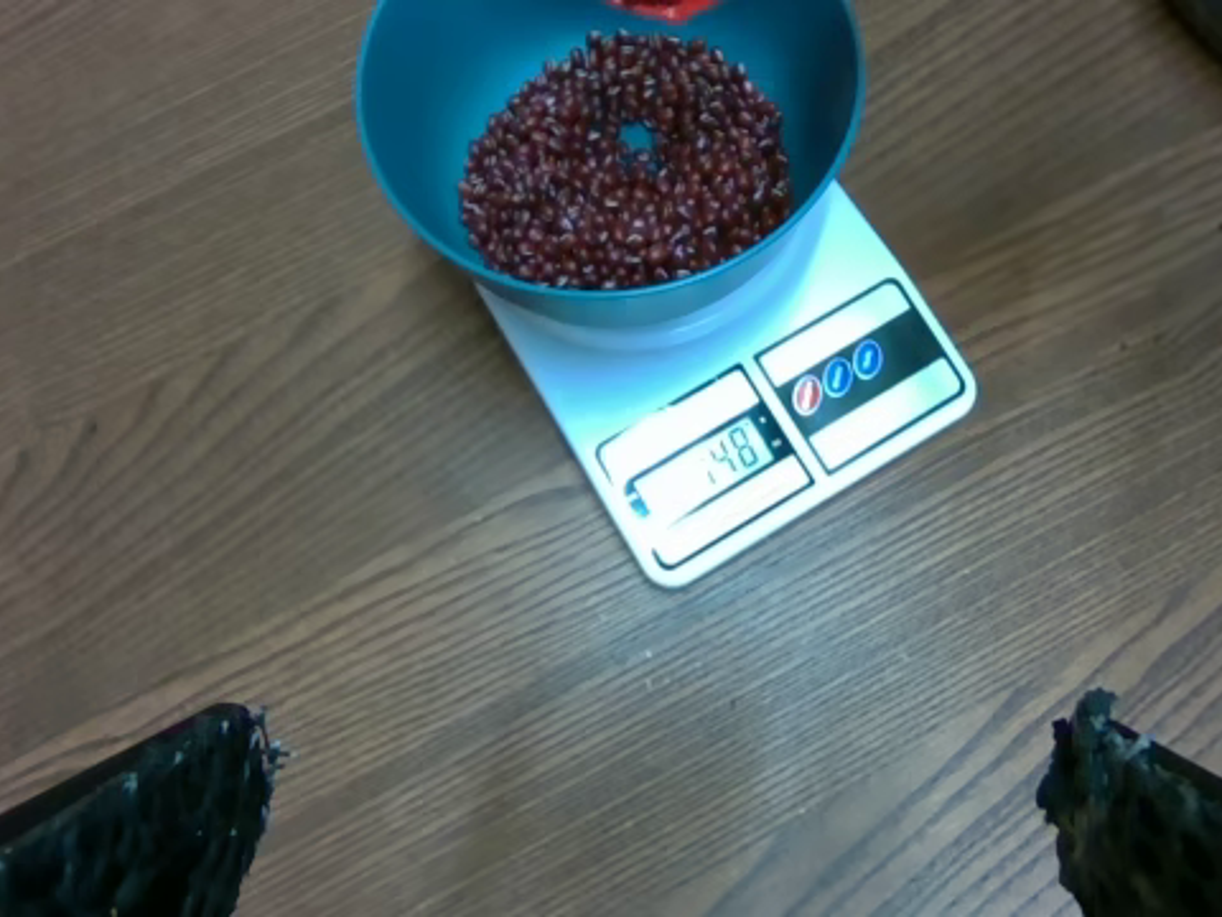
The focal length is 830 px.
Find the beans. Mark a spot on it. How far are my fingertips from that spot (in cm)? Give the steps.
Where the fingertips would meet: at (662, 754), depth ≈ 9.5 cm
Beans: at (614, 166), depth ≈ 32.2 cm
Forward = object depth - fingertip depth = 32.2 - 9.5 = 22.7 cm
Right of the fingertips ≈ -2.1 cm
Down from the fingertips ≈ -14.9 cm
Distance = √(forward² + right² + down²) = √(22.7² + (-2.1)² + (-14.9)²) = 27.2 cm
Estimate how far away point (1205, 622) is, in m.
0.317
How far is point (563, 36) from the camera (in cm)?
33.7
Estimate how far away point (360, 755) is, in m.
0.313
